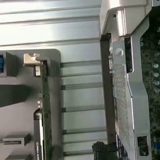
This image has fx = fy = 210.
**Say the depth of the surface at column 10, row 83. In centimetres, please. Reply in plain English.**
The camera is separated from the surface at column 10, row 83 by 37 centimetres.

**Say the depth of the surface at column 60, row 127. In centimetres, please. Reply in plain English.**
The camera is separated from the surface at column 60, row 127 by 37 centimetres.

**Say the depth of the gpu located at column 44, row 116. In centimetres, please. Reply in plain English.**
The camera is separated from the gpu located at column 44, row 116 by 30 centimetres.

**Say the depth of the case located at column 128, row 90. In centimetres, please. Reply in plain English.**
The camera is separated from the case located at column 128, row 90 by 21 centimetres.

**Say the depth of the surface at column 94, row 141. In centimetres, please. Reply in plain English.**
The camera is separated from the surface at column 94, row 141 by 37 centimetres.

**Say the depth of the surface at column 106, row 142. In centimetres, please. Reply in plain English.**
The camera is separated from the surface at column 106, row 142 by 37 centimetres.

**Now find how far the gpu located at column 44, row 116 is from the case located at column 128, row 90. In centimetres, please. Reply in plain English.**
The distance separating the case located at column 128, row 90 and the gpu located at column 44, row 116 is roughly 14 centimetres.

**What is the depth separation between the surface at column 133, row 94 and the surface at column 83, row 29, the farther of the two (centimetres)? Reply in plain English.**
The range offset of the surface at column 83, row 29 beyond the surface at column 133, row 94 is 17 centimetres.

